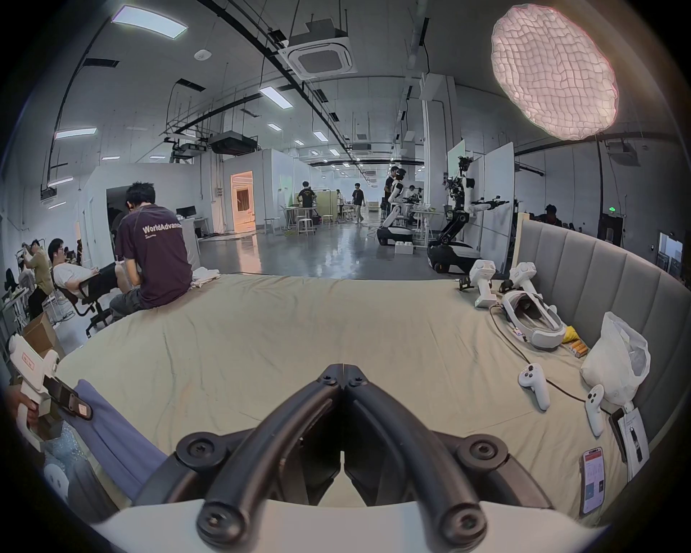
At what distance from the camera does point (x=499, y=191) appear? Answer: 2.1 meters
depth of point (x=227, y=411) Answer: 0.3 meters
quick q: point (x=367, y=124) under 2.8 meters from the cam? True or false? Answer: False
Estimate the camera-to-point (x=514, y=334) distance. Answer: 0.5 meters
